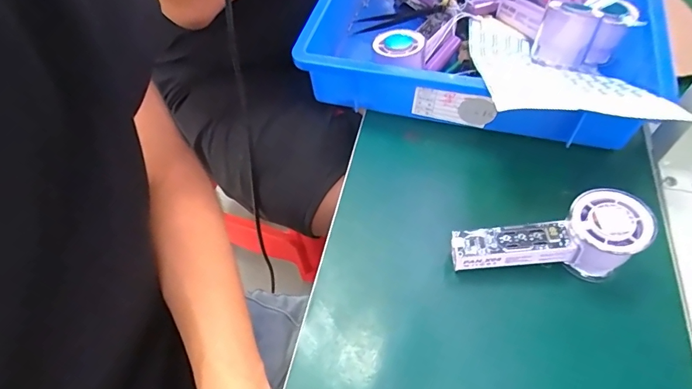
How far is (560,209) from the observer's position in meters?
0.417

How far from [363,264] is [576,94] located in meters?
0.290

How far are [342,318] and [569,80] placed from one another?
0.358 m

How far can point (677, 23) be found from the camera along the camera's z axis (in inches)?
22.55

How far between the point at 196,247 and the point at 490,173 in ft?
0.976

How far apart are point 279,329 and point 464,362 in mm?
211

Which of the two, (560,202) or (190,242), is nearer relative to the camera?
(190,242)

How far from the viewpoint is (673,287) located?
337 mm

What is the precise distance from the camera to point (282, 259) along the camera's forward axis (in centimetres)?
109.8

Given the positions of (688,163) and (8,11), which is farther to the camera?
(688,163)

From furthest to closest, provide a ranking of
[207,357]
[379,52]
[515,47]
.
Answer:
[515,47] → [379,52] → [207,357]

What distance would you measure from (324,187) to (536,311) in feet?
0.889

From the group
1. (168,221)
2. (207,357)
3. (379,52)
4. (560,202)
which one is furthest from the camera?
(379,52)

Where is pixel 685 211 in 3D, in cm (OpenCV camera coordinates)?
(32.1, 1.6, 40.4)

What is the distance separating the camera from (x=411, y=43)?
0.463 metres

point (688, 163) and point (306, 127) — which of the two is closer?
point (688, 163)

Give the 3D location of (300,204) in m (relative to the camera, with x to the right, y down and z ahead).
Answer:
(-0.058, 0.012, 0.550)

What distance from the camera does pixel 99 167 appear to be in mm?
259

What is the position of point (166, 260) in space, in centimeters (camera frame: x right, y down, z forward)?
(-13.7, 5.0, 32.5)

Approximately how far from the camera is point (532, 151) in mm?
454

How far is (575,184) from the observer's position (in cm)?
42.3

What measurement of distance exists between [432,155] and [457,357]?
0.207m

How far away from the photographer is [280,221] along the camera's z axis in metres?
0.616
